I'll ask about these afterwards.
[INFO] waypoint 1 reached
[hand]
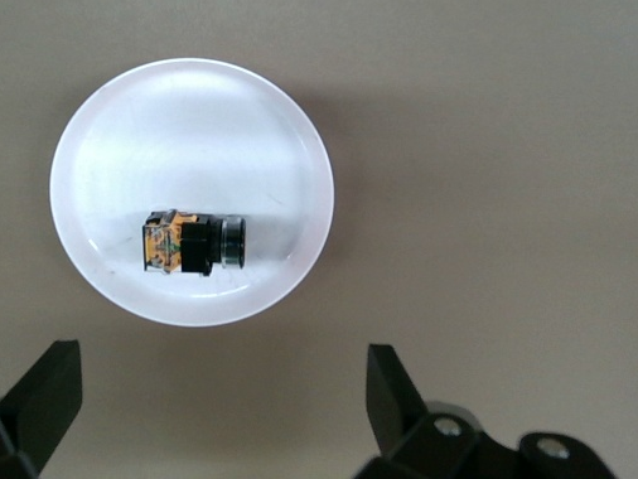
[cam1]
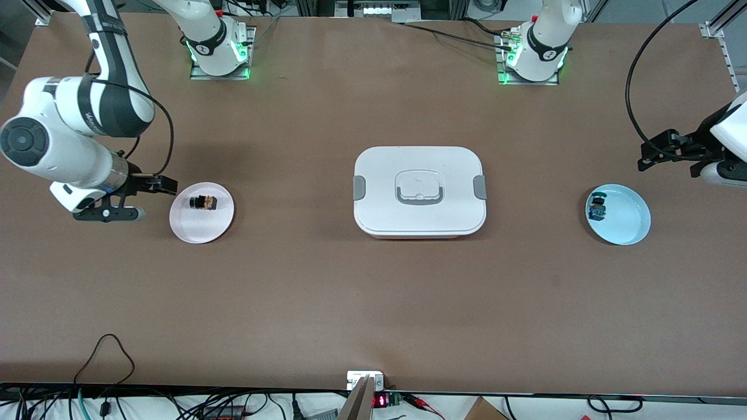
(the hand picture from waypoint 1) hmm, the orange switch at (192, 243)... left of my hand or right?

left

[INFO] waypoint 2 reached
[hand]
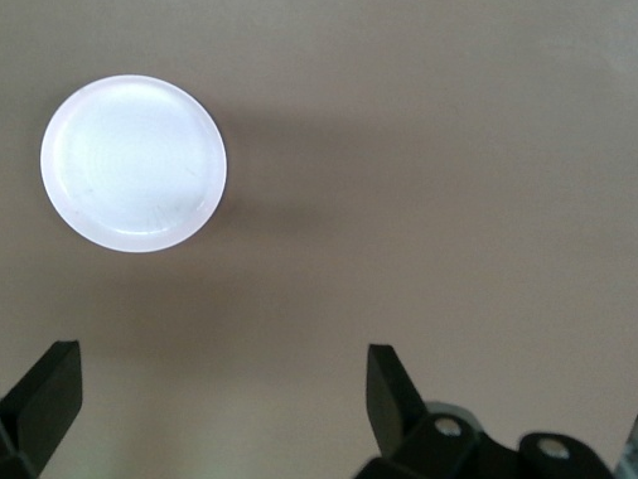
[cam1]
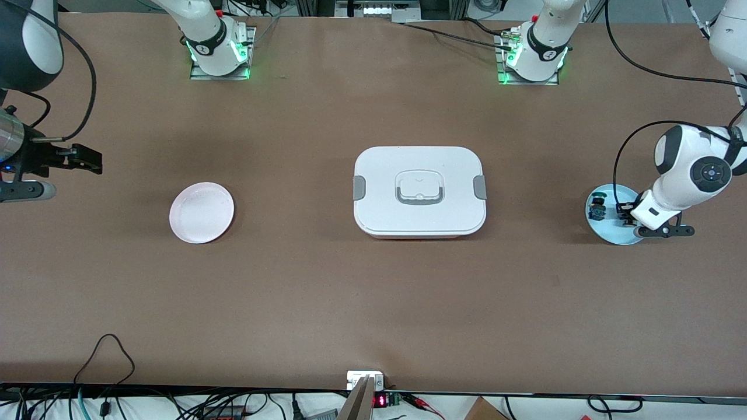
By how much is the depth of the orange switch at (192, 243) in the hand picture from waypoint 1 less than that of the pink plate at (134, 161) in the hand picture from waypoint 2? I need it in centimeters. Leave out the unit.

19.6

